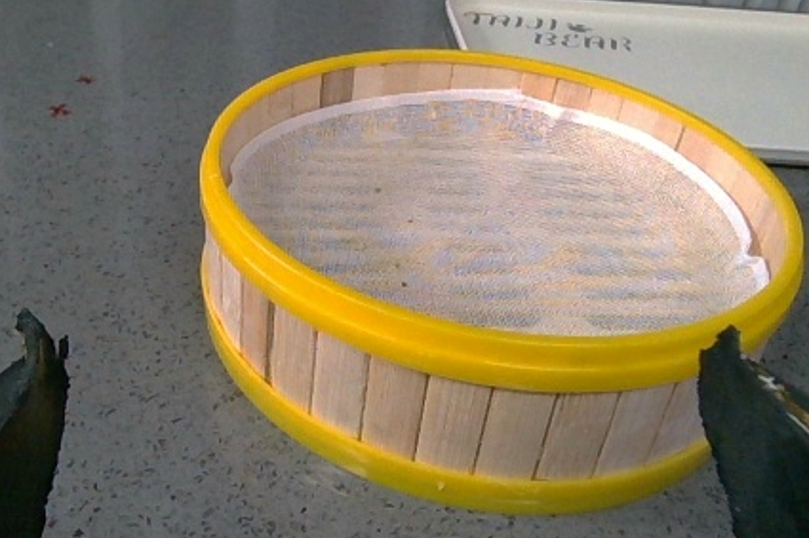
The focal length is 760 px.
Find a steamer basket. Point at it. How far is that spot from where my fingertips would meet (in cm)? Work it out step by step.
Where the fingertips would meet: at (374, 372), depth: about 10.2 cm
Steamer basket: at (446, 411), depth: about 21.5 cm
Ahead = object depth - fingertip depth = 21.5 - 10.2 = 11.3 cm
Right of the fingertips: about 3.0 cm
Down from the fingertips: about 3.5 cm
Distance = sqrt(ahead^2 + right^2 + down^2) = sqrt(11.3^2 + 3.0^2 + 3.5^2) = 12.2 cm
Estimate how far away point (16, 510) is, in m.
0.09
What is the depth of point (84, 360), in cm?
28.0
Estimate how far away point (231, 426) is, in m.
0.26
